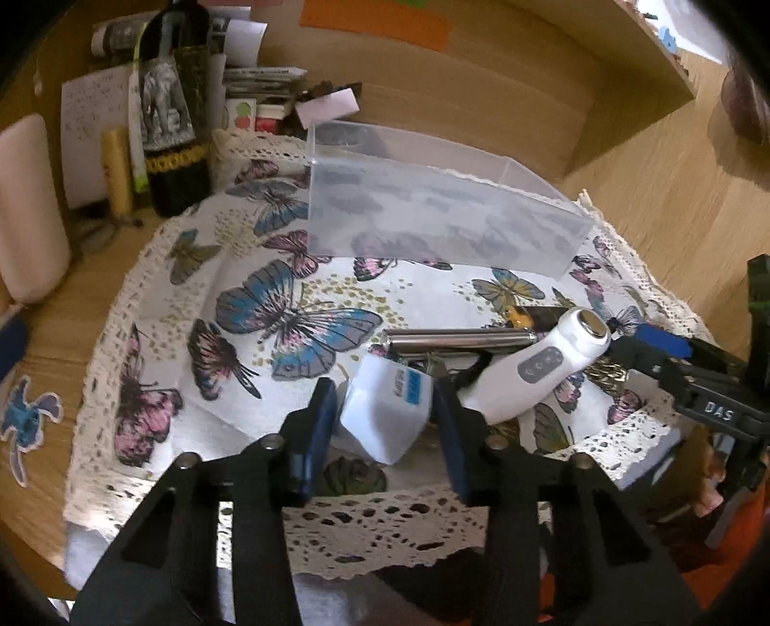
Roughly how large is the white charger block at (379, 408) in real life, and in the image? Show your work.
Actual size: about 3.0 cm
Edge pixels: (345, 396), (424, 426)
Size in the image = sqrt((424 - 345)^2 + (426 - 396)^2) = 85 px
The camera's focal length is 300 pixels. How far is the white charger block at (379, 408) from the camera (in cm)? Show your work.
Distance from the camera = focal length * actual size / size in the image = 300 * 3.0 / 85 = 10.6 cm
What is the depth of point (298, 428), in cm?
8.4
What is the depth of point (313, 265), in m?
0.199
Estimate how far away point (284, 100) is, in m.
0.246
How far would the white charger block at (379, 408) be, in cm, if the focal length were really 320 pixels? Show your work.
Distance from the camera = focal length * actual size / size in the image = 320 * 3.0 / 85 = 11.3 cm
